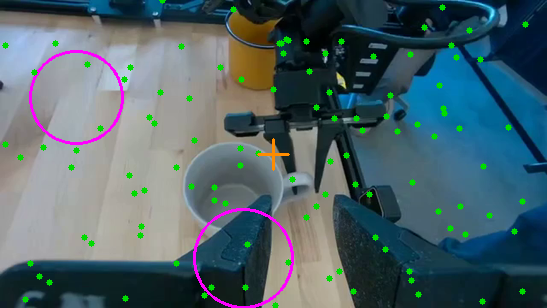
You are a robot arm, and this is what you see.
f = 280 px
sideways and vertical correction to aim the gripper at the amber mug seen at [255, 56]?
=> 1.7 inches left / 2.2 inches up
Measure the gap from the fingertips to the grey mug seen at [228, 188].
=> about 10.8 inches
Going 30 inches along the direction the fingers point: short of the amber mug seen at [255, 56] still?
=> no
